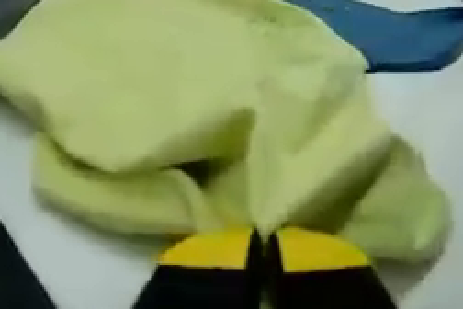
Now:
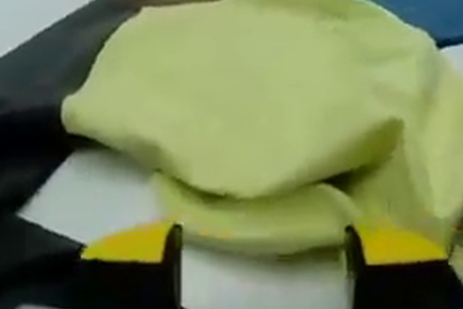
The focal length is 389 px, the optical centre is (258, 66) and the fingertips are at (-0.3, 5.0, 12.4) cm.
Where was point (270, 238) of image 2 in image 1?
[121, 213]
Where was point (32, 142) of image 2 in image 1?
out of view
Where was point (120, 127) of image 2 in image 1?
[19, 83]
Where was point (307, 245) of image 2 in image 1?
[151, 227]
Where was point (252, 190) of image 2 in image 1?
[116, 164]
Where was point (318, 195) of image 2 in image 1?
[167, 180]
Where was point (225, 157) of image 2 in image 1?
[102, 128]
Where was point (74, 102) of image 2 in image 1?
out of view
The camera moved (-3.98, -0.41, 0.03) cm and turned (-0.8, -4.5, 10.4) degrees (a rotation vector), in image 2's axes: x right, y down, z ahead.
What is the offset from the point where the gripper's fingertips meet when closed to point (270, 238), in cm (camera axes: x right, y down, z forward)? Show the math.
Match in image 1: (121, 213)
Lens distortion: too large to triangulate
Depth ≈ 15.6 cm
Right of the camera ≈ 0.5 cm
Down from the camera ≈ 7.4 cm
From the fingertips = (right, down, depth) - fingertips = (0.5, 7.4, 15.6) - (-0.3, 5.0, 12.4) = (0.8, 2.4, 3.2) cm
Is that point where the fingertips would close? no
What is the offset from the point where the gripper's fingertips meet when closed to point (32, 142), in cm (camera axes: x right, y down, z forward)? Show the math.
Match in image 1: out of view, so can't triangulate
Depth ≈ 18.3 cm
Right of the camera ≈ -12.4 cm
Down from the camera ≈ 4.2 cm
From the fingertips = (right, down, depth) - fingertips = (-12.4, 4.2, 18.3) - (-0.3, 5.0, 12.4) = (-12.1, -0.8, 5.9) cm
Is that point where the fingertips would close? no
